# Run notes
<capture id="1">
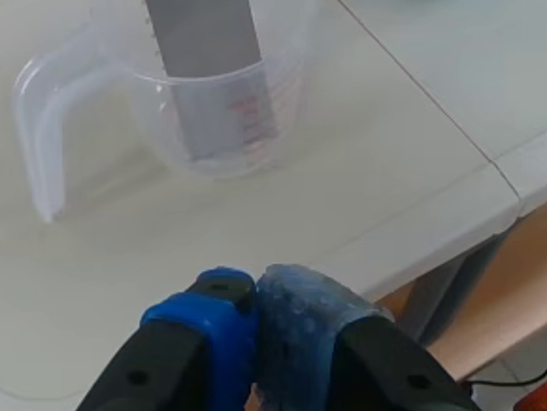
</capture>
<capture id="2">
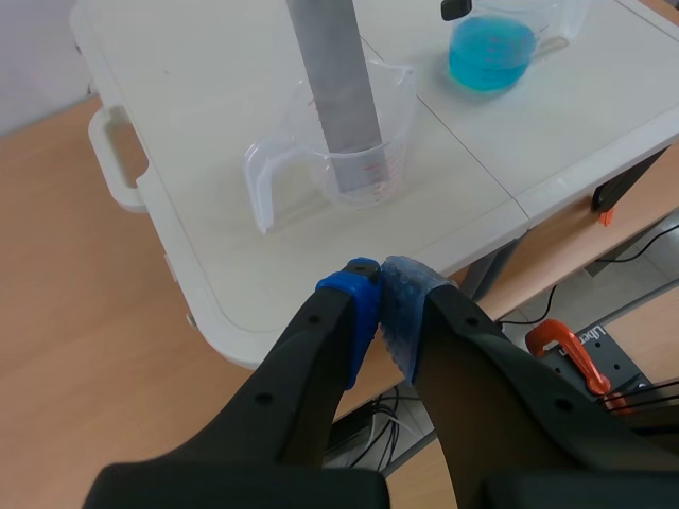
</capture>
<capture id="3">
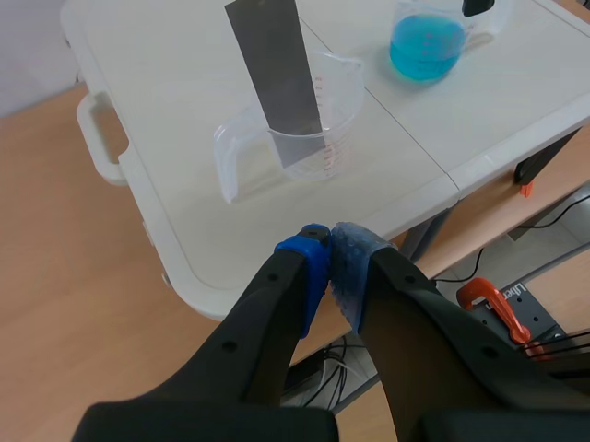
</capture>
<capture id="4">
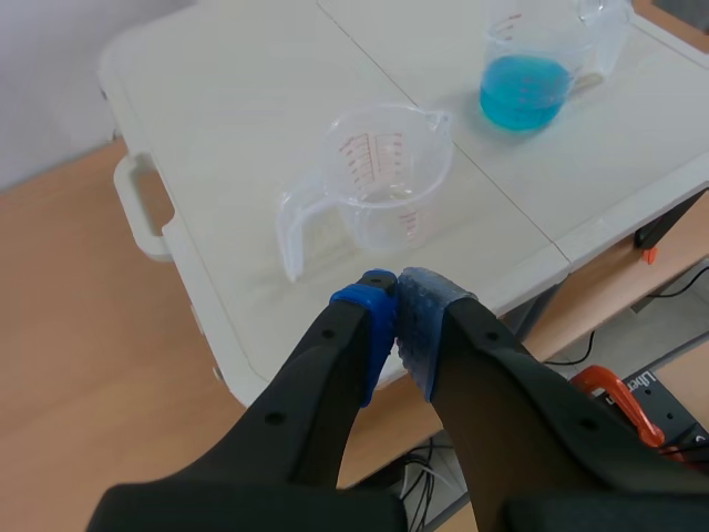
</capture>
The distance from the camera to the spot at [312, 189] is 296 millimeters.
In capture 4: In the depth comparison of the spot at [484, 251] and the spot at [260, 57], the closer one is the spot at [484, 251].
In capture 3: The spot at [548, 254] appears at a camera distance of 1220 millimeters.
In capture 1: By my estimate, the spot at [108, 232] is 341 millimeters from the camera.
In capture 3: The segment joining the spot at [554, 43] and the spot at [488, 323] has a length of 343 millimeters.
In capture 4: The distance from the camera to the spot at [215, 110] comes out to 456 millimeters.
